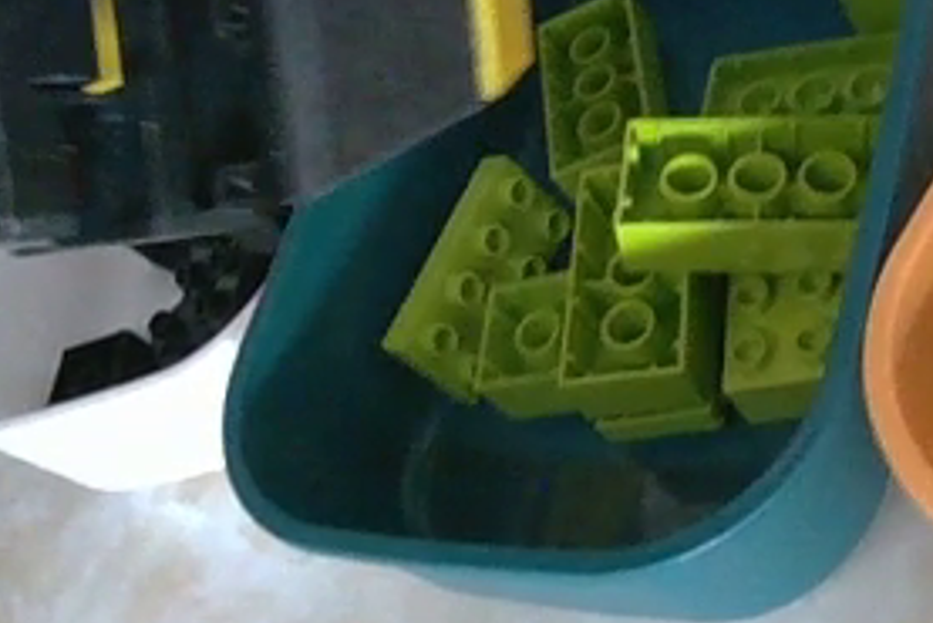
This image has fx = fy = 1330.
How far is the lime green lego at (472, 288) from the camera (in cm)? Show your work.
Actual size ≈ 6.1 cm
Opposite edges: (425, 372), (534, 178)
Apparent size = √((534 - 425)² + (372 - 178)²) = 223 px
Distance = focal length · actual size / apparent size = 1330 · 6.1 / 223 = 36.4 cm
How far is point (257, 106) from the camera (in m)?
0.198
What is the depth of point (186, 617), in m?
0.399
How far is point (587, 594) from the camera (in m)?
0.282
